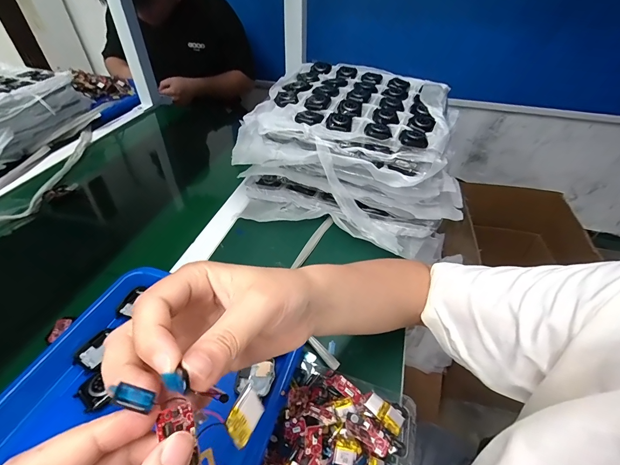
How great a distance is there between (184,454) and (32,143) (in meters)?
0.81

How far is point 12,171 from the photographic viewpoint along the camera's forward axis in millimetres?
600

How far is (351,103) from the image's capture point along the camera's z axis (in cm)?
48.2

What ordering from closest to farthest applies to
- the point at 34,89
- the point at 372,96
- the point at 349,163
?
the point at 349,163, the point at 372,96, the point at 34,89

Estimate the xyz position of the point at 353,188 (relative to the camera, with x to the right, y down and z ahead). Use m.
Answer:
(0.068, -0.068, 0.487)

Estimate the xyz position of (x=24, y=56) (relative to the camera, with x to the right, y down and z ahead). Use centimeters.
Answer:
(-112.9, -69.5, 124.0)

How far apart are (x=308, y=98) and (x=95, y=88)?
72.7cm

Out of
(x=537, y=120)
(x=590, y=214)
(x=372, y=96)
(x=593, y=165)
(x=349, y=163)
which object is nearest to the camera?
(x=349, y=163)

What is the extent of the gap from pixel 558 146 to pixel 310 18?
860 millimetres

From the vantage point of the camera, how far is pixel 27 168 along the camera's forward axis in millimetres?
623

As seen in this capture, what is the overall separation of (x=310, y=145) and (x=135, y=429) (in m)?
0.40

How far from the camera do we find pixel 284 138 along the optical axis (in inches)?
17.93

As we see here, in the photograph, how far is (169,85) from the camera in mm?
993

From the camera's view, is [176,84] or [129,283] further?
[176,84]

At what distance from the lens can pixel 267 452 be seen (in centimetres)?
27.6

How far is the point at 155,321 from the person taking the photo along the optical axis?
13.5cm

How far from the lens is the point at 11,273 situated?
32.21 inches

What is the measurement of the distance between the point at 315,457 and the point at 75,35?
1.82m

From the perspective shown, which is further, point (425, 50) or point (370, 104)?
point (425, 50)

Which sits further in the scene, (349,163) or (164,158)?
(164,158)

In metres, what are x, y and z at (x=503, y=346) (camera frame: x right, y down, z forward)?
(0.156, 0.092, 0.254)

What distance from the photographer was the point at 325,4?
800 mm

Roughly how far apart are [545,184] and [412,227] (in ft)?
3.40
